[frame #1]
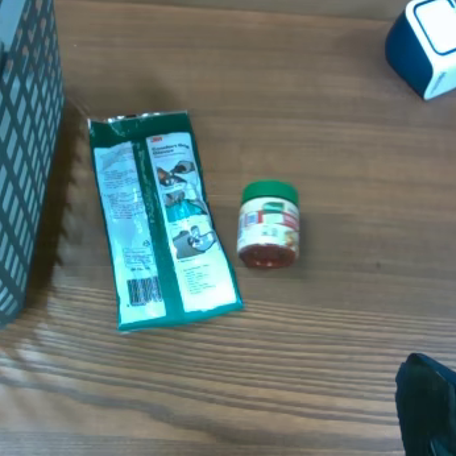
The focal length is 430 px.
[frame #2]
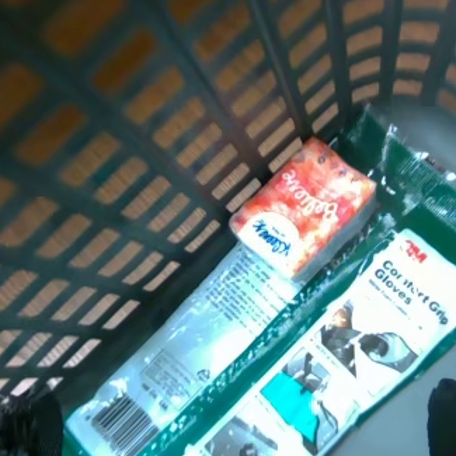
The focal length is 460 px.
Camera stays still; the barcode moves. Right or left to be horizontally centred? Right.
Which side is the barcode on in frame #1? Left.
